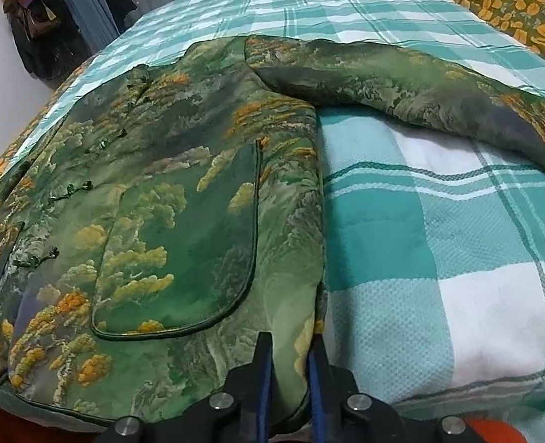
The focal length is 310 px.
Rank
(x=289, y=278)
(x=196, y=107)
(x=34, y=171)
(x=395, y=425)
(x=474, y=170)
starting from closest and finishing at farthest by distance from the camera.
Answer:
(x=395, y=425)
(x=289, y=278)
(x=474, y=170)
(x=196, y=107)
(x=34, y=171)

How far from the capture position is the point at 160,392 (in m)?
0.134

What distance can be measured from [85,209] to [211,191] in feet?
0.485

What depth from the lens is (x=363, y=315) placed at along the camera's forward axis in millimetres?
164

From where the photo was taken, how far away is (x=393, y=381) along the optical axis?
0.467ft

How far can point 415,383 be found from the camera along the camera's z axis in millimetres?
140

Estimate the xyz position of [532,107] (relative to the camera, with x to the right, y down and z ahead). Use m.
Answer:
(0.261, -0.130, 0.219)

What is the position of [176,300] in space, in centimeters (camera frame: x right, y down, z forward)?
(-5.7, 4.5, 17.2)

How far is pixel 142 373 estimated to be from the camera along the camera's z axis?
0.479ft

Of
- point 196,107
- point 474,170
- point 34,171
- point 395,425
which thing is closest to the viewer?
point 395,425

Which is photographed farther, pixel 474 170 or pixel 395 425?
pixel 474 170

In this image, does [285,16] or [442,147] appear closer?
[442,147]

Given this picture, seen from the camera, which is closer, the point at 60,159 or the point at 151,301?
the point at 151,301

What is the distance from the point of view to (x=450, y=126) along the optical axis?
0.779ft

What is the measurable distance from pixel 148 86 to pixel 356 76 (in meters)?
0.354

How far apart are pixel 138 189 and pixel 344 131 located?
0.626 feet

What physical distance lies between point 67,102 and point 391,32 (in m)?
0.830

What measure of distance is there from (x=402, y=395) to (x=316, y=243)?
98 millimetres

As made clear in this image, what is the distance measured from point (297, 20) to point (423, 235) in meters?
0.624

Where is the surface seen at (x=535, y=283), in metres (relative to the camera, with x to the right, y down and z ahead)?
(0.174, 0.034, 0.147)

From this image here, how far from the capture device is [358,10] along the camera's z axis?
1.973ft

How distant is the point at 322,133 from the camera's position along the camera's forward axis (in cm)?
27.5

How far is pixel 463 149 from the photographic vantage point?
0.793 ft
